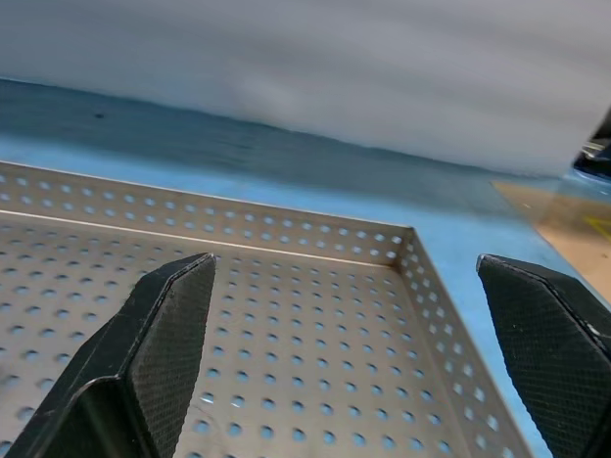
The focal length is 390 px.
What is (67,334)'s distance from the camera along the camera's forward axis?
20.8 cm

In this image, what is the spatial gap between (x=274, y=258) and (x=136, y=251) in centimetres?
10.3

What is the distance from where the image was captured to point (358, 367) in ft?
0.744

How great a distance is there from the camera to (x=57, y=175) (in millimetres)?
277

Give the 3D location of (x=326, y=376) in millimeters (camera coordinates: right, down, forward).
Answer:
(12, 83, 216)

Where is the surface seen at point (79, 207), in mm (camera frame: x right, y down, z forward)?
(-172, -16, 289)

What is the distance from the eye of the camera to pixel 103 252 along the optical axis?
273 mm

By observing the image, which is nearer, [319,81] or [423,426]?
[423,426]

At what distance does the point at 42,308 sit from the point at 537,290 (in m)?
0.248

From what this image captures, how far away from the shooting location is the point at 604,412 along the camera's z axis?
2.37 inches

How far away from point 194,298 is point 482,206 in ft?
1.565

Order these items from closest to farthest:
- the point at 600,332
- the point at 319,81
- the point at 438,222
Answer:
1. the point at 600,332
2. the point at 438,222
3. the point at 319,81

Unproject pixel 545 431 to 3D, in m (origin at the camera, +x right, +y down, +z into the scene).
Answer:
(0.046, 0.039, 0.073)

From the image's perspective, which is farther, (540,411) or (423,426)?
(423,426)

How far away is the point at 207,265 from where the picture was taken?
9.5cm

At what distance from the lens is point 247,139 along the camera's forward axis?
1.748ft

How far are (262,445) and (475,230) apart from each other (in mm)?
336

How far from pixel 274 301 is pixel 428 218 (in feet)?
0.763

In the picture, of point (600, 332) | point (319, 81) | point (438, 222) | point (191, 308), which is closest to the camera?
point (600, 332)

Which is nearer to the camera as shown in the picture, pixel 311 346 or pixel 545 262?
pixel 311 346

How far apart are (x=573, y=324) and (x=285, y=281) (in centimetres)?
22.6

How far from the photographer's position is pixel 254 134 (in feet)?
1.819

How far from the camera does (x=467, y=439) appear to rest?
0.196 meters
